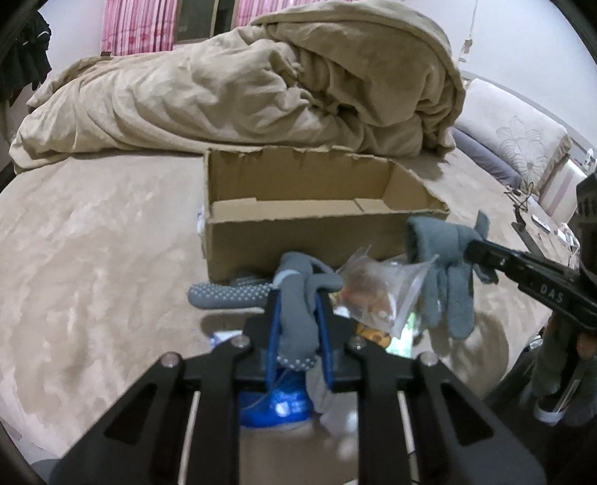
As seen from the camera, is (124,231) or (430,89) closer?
(124,231)

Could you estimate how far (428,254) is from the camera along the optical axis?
0.171 meters

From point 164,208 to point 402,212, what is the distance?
10.01 inches

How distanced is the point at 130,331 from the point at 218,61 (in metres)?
0.407

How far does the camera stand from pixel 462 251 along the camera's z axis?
0.160 metres

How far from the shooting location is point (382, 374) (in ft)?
0.196

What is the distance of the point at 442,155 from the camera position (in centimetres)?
66.3

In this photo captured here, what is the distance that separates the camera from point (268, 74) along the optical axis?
307mm

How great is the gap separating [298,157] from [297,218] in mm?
130

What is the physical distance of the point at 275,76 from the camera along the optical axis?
0.317 m

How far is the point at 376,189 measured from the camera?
32.1cm

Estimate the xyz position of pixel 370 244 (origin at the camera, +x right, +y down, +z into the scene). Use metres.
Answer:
(0.065, 0.001, 0.204)

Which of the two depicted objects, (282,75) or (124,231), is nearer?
(124,231)

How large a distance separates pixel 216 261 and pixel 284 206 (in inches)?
5.38

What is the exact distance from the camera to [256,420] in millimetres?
111

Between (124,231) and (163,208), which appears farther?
(163,208)

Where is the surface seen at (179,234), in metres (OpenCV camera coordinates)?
(-0.121, -0.008, 0.216)

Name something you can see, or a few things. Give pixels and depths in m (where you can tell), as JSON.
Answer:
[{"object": "open cardboard box", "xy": [299, 238], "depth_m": 0.167}, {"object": "clear plastic bag", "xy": [378, 291]}, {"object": "bed", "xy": [91, 231]}, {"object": "rumpled beige duvet", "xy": [261, 87], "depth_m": 0.311}]
